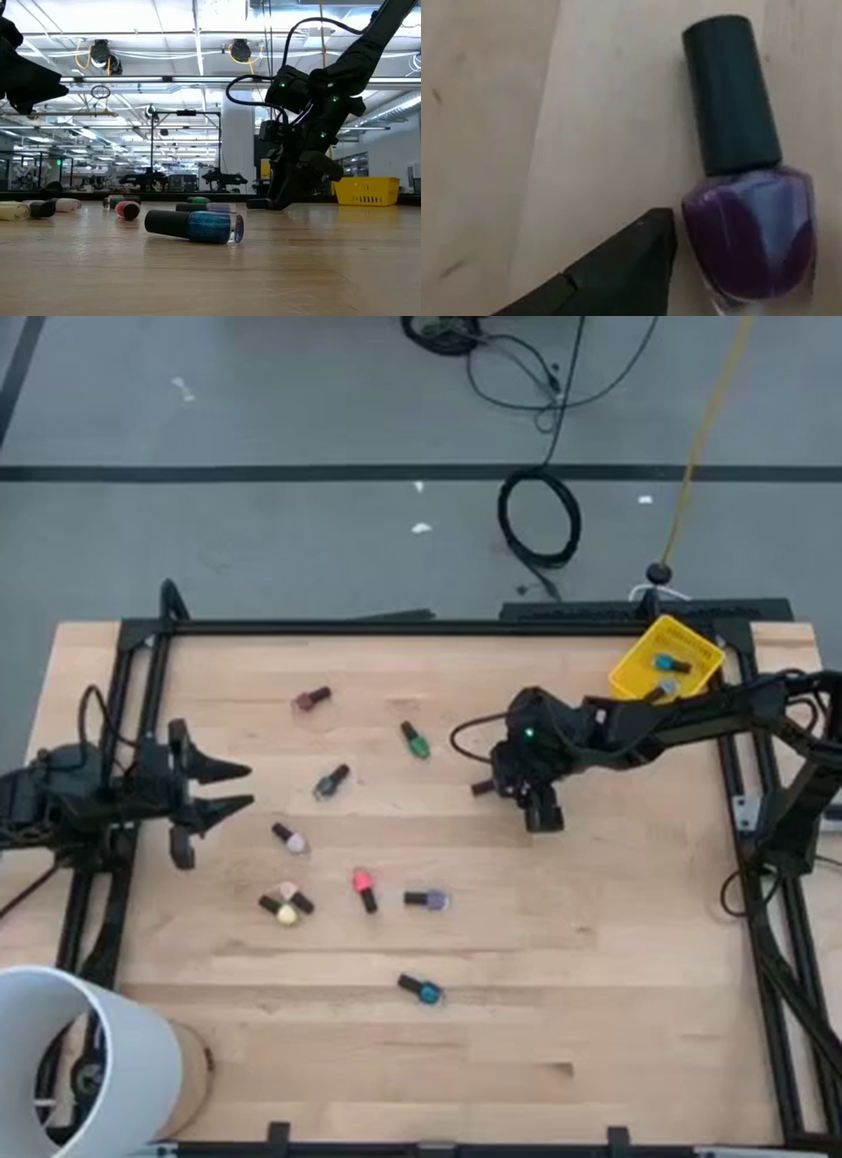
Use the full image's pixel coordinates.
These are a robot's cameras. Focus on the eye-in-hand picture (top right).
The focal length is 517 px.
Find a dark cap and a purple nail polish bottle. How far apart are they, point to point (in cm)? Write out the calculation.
Dark cap: pixel (729, 92), depth ~ 10.0 cm
Purple nail polish bottle: pixel (748, 232), depth ~ 9.2 cm
Difference in the image plane ~ 2.6 cm
Depth difference = 10.0 - 9.2 = 0.8 cm
Straight-line distance = sqrt(difference in the image plane**2 + depth difference**2) = sqrt(2.6**2 + 0.8**2) = 2.7 cm
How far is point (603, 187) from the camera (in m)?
0.11
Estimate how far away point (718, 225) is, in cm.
9.3
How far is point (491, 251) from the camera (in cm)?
10.1
